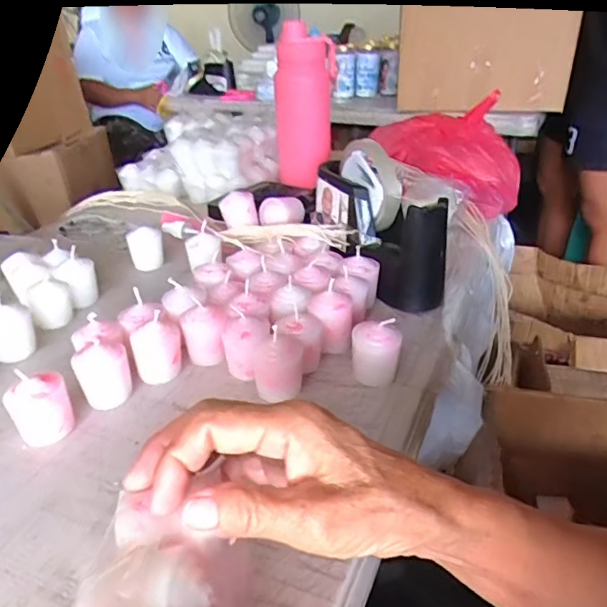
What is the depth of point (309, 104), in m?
0.79
